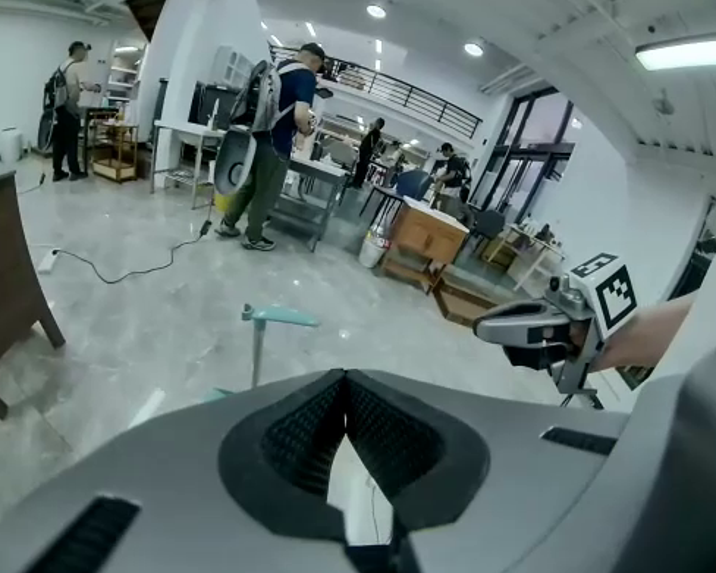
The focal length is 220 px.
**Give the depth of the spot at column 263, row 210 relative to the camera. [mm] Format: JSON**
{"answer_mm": 1570}

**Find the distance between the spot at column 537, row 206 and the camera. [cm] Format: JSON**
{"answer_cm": 359.2}

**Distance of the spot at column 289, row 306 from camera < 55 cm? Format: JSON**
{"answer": false}

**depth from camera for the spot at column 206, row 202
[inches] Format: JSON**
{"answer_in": 80.7}

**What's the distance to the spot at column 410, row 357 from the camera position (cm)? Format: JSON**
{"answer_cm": 141.2}

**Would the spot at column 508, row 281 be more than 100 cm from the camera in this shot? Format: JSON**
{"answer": true}

